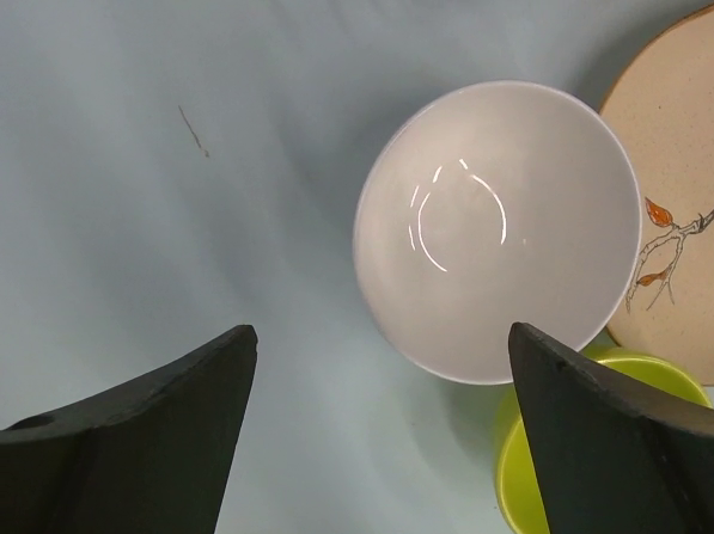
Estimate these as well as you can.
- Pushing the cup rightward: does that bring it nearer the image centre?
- no
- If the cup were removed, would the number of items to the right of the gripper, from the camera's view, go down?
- yes
